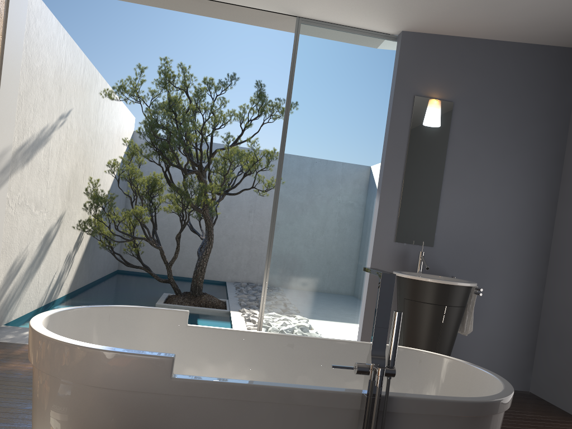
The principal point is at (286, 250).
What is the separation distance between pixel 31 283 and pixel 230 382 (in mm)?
4202

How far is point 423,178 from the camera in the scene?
4.30 m

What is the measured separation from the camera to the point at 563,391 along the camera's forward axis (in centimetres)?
414

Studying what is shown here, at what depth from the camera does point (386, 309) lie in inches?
68.9

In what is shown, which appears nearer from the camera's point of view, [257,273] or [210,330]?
[210,330]

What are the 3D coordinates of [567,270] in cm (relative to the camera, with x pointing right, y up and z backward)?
(243, -18, -427)

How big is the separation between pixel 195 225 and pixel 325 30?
6255mm

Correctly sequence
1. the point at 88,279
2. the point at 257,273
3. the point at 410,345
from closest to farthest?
the point at 410,345 → the point at 88,279 → the point at 257,273

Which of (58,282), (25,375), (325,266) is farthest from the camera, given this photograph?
(58,282)

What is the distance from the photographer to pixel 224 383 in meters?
1.72

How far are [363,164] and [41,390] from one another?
3240 millimetres

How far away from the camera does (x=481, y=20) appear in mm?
3936

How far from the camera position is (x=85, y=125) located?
6365mm

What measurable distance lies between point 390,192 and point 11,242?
3443mm

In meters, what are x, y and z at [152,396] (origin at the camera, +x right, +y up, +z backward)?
(-0.46, -0.51, -1.71)

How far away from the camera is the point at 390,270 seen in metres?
4.32

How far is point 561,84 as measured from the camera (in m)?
4.44

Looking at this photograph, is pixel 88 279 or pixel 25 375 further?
pixel 88 279

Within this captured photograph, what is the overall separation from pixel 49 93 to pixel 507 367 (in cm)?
517

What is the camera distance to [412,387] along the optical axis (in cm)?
266

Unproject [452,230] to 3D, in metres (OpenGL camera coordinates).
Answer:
(1.47, 0.18, -4.37)

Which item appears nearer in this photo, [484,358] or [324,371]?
[324,371]

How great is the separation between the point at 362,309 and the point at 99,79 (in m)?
4.93
